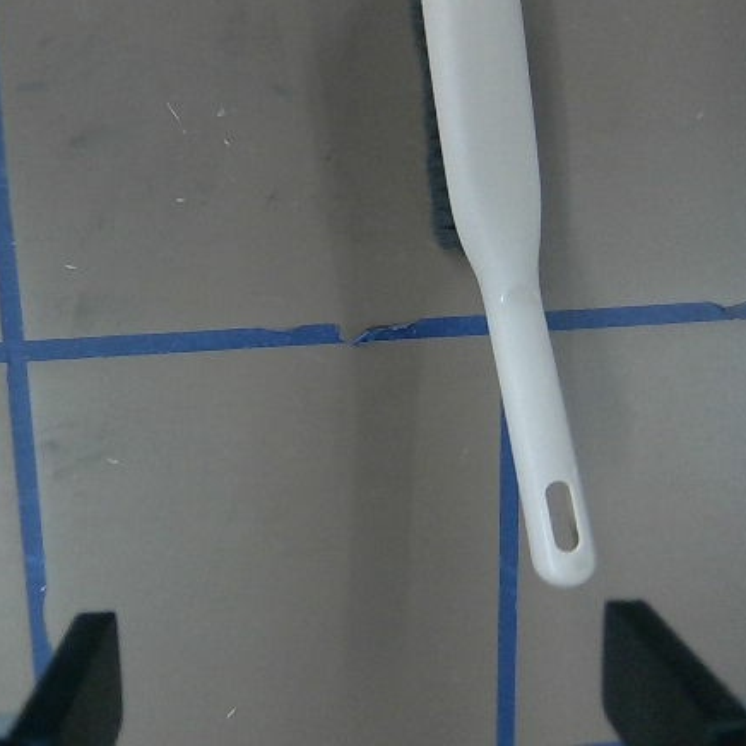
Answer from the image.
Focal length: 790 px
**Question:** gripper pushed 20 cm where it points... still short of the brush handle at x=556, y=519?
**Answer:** No

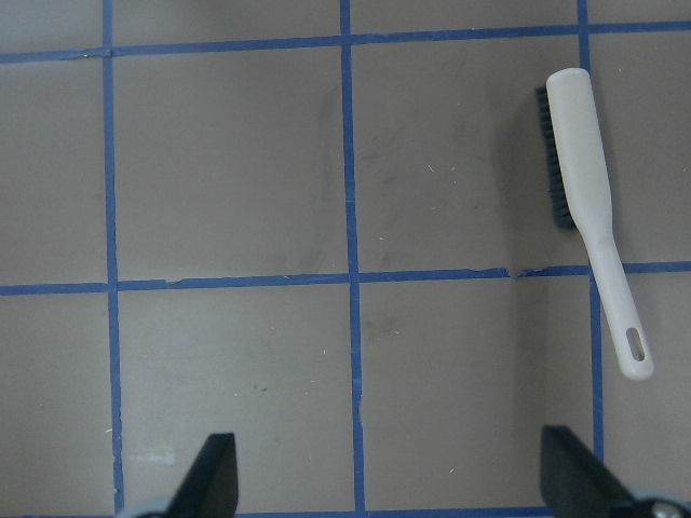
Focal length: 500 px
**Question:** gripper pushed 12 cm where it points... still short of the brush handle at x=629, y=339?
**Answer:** Yes

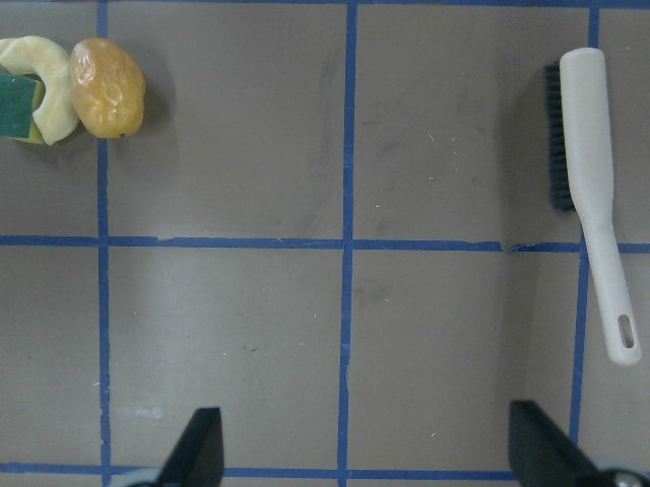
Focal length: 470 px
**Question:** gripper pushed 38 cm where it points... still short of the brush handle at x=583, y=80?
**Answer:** No

